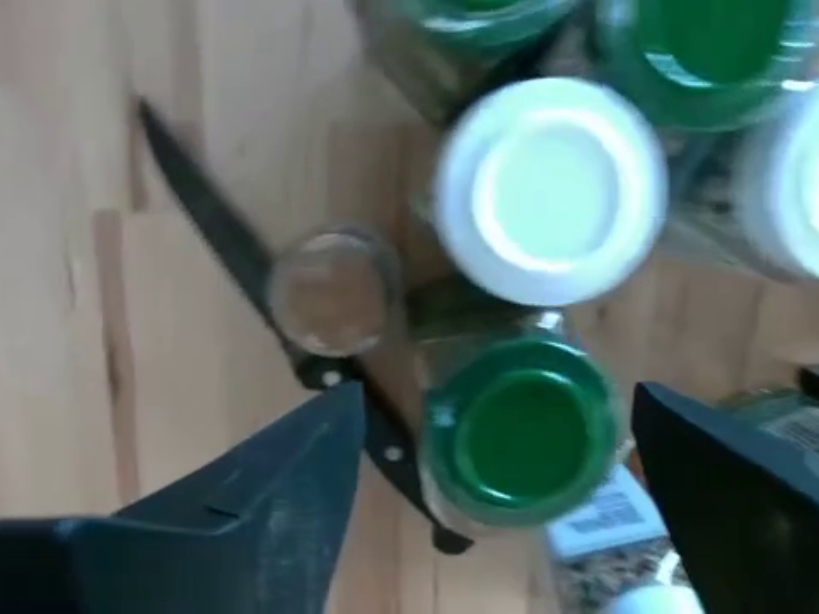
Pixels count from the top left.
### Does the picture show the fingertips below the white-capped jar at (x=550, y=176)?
yes

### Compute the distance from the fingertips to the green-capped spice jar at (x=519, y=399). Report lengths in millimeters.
8

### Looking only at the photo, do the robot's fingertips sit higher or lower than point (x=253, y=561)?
higher

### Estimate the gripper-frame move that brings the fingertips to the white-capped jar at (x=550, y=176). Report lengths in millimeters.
right 9, up 42, forward 13

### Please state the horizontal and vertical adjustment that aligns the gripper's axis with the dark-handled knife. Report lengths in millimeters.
left 91, up 8

